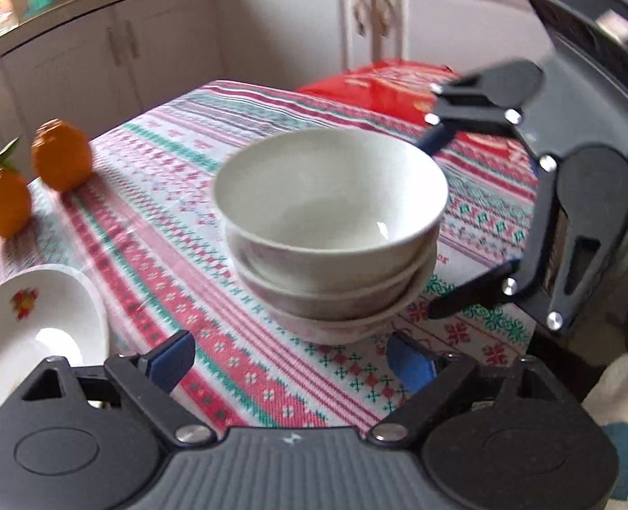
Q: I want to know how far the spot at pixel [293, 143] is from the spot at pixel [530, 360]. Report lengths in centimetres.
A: About 16.4cm, straight-line.
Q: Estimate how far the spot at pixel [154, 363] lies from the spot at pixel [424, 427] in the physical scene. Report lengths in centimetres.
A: Roughly 8.9cm.
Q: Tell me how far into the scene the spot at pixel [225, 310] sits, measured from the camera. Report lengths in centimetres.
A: 21.1cm, roughly.
